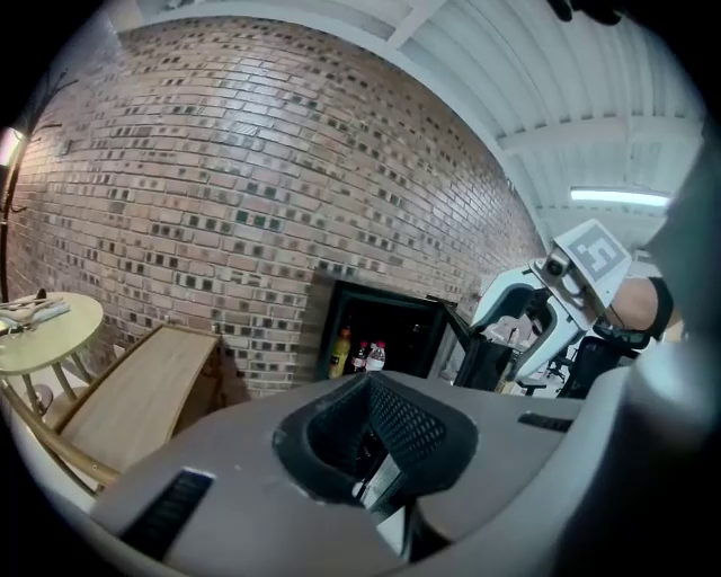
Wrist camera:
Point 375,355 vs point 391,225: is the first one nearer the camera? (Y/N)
Y.
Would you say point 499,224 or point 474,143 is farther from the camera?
Point 499,224.
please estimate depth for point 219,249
21.7 inches.
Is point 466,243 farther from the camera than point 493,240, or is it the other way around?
Point 493,240.
